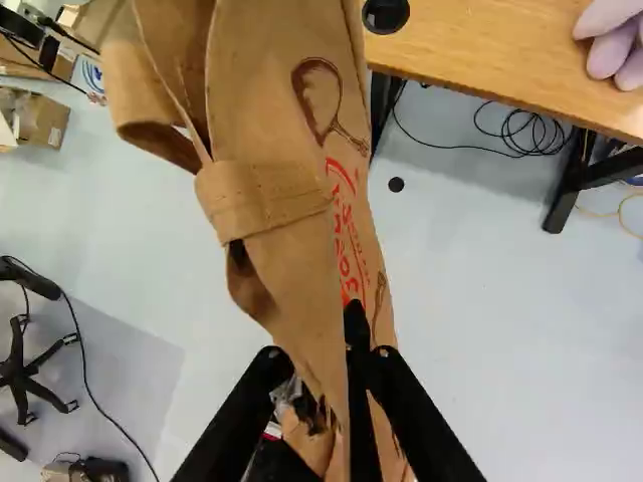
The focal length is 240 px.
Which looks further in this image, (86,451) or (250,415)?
(86,451)

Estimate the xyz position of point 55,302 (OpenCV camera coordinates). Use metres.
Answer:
(-1.597, 0.302, 1.352)

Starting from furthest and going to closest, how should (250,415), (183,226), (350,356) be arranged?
(183,226) > (350,356) > (250,415)

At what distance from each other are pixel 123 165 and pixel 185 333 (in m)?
1.01

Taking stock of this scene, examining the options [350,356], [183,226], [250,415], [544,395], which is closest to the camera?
[250,415]

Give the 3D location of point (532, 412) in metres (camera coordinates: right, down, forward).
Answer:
(0.877, 0.698, 1.008)

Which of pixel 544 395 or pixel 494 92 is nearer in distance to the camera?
pixel 494 92

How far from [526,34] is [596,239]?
3.341 feet

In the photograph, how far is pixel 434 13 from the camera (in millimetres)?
436

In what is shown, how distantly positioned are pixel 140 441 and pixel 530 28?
218.8cm

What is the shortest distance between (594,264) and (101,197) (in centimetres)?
247.7

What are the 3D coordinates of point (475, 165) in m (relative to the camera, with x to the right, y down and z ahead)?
(0.660, -0.390, 1.083)

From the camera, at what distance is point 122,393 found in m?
1.28

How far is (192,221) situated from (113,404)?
110.6 cm

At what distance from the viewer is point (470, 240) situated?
3.524 ft

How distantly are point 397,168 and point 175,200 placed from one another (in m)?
1.16

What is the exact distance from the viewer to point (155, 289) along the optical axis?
127.8 centimetres

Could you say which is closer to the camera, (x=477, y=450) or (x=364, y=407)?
(x=364, y=407)

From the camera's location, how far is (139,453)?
4.138ft

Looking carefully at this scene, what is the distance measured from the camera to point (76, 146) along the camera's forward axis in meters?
1.39

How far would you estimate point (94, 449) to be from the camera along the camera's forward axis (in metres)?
1.30

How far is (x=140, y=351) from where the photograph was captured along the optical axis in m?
1.28

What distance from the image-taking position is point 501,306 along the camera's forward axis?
104.4 centimetres
